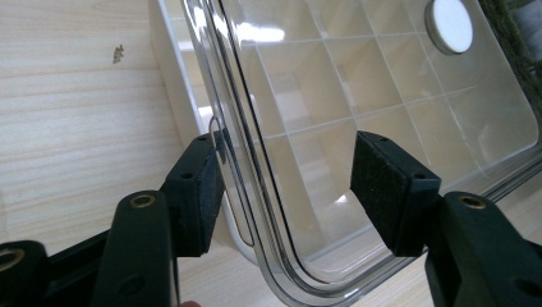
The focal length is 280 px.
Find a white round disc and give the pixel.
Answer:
[450,23]

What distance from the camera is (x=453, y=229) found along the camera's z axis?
0.218 ft

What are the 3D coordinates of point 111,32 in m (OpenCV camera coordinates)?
(-0.116, -0.088, 0.200)

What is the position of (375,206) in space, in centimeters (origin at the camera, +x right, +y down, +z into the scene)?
(3.5, 1.8, 9.2)

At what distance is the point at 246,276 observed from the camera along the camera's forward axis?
19.3 cm

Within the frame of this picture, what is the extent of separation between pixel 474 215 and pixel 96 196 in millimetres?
189

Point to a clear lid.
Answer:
(357, 96)

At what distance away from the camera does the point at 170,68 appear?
179 mm

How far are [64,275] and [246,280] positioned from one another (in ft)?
0.48

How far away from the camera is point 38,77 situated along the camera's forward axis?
175mm

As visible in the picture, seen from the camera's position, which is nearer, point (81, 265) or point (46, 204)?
point (81, 265)

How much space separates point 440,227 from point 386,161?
0.02 m

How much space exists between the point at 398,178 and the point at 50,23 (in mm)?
233

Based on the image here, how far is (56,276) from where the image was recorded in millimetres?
61

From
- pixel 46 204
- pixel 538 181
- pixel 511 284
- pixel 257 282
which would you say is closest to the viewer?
pixel 511 284

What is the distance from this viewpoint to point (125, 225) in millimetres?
64

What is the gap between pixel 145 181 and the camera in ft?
0.60

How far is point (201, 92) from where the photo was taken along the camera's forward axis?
211 millimetres

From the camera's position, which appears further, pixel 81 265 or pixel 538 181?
pixel 538 181
